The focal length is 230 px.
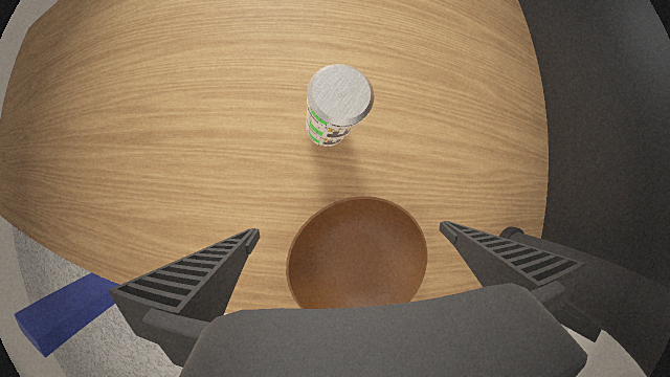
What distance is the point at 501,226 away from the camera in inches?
13.61

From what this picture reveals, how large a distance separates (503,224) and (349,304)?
1.037 feet

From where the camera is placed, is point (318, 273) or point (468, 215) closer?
point (318, 273)

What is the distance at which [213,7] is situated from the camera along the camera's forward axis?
0.259 metres

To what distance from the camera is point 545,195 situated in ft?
1.196

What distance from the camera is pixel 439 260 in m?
0.329

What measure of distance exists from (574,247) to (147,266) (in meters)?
0.800

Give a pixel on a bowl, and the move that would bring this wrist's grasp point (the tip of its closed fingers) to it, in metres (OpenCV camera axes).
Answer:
(357, 256), offset (0.022, 0.072, 0.190)

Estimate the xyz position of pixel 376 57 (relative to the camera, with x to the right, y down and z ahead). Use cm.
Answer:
(6.2, -19.7, 29.9)

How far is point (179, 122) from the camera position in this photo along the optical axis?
26.8 cm

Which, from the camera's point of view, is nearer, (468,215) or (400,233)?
(400,233)

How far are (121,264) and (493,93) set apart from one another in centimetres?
74.4

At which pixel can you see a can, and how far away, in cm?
(336, 103), 16.3 cm

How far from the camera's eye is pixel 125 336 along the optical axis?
109.0cm

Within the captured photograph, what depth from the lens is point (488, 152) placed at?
0.333 meters

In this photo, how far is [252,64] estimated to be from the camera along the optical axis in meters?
0.277

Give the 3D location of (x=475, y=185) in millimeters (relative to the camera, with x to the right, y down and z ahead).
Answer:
(235, -4, 332)

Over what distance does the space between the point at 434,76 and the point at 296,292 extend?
1.232 ft
